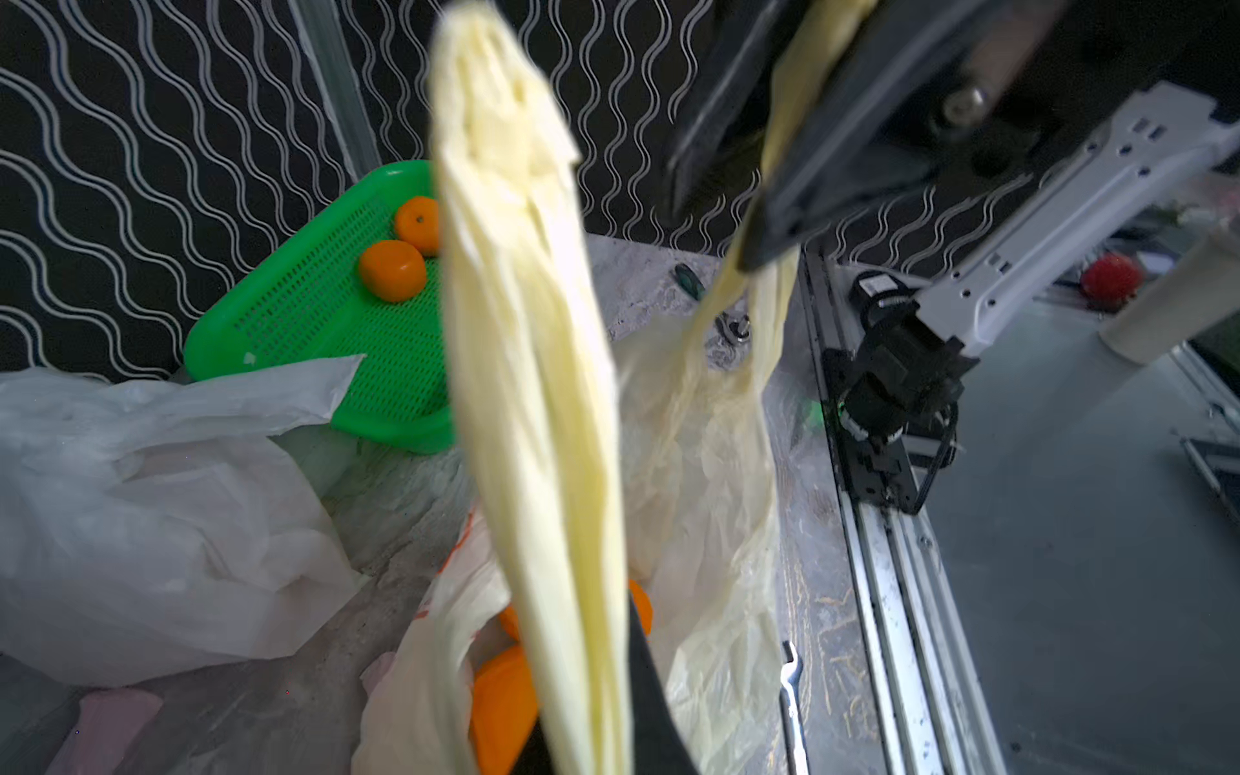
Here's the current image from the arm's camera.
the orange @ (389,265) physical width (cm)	7.4
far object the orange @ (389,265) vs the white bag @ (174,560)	orange
